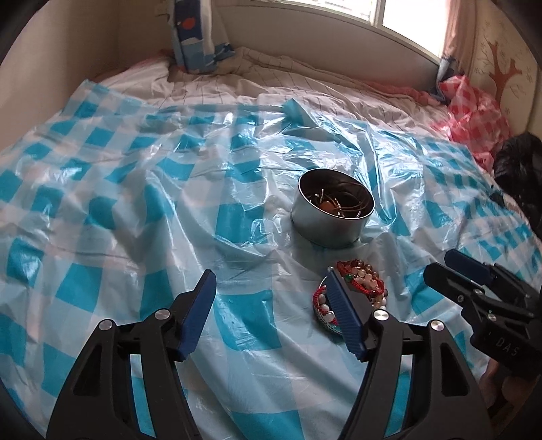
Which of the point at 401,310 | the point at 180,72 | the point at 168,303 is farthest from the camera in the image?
the point at 180,72

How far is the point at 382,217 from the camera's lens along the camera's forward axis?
0.264 m

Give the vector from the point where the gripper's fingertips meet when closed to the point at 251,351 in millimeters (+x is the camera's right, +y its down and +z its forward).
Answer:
(-14, 68, 11)

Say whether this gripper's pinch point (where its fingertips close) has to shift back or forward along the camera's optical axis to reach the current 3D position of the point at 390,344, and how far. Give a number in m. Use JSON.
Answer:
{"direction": "back", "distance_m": 0.076}

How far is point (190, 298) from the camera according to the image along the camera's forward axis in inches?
3.46

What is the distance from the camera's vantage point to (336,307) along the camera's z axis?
0.096m

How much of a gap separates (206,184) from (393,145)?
1.563 feet

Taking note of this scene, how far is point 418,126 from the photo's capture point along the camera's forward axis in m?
0.672

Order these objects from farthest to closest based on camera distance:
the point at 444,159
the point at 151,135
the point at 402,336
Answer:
the point at 444,159, the point at 151,135, the point at 402,336

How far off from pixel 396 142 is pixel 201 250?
1.852ft

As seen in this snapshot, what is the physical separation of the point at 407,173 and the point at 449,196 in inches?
4.53

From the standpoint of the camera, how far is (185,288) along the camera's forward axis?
0.153m

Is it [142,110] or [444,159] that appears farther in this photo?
[444,159]

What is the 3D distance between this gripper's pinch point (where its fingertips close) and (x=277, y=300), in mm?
61

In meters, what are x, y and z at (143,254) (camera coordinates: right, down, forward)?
(-0.134, 0.035, 0.191)

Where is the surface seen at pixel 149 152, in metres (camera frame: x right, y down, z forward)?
(-0.215, -0.123, 0.317)

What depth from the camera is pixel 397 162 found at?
1.245 feet

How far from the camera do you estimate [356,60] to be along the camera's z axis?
0.785m

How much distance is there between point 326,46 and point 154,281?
1.156 metres

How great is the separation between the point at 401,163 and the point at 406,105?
78.2 centimetres

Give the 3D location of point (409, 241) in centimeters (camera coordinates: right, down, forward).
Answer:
(19.1, 2.8, 23.9)

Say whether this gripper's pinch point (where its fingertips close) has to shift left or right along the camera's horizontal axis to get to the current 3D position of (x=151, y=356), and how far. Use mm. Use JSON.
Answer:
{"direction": "left", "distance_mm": 39}

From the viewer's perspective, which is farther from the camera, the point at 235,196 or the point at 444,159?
the point at 444,159

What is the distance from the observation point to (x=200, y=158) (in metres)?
0.325

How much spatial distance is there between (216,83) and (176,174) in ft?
1.931

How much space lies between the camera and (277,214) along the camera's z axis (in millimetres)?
254

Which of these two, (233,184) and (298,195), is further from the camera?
(233,184)
